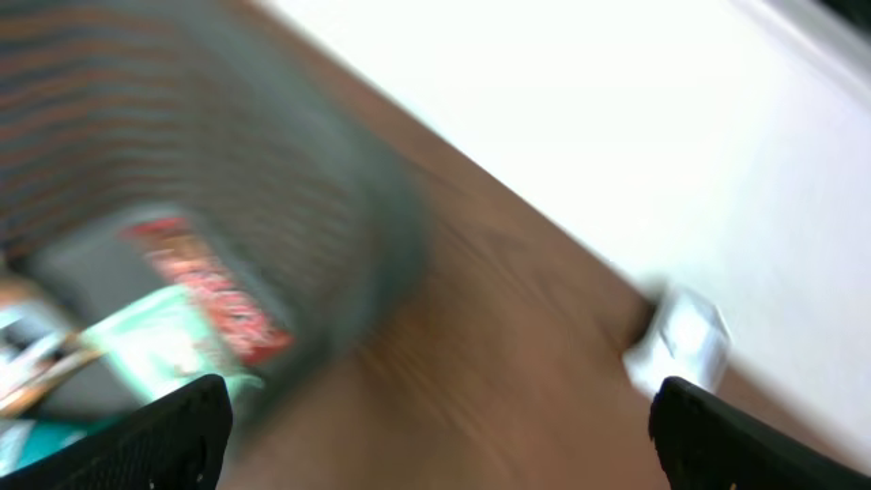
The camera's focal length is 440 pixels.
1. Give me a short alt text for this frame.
Blurry wrist-camera view of a dark slatted basket with colorful packets in it, next to a small whitish object by a white wall.
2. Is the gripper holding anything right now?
No, the jaws are open with nothing between them.
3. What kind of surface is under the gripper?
It's a brown, wood-look surface.
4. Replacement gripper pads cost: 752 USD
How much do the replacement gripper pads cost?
The replacement gripper pads cost 752 USD.
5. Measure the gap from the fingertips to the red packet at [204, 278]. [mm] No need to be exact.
418
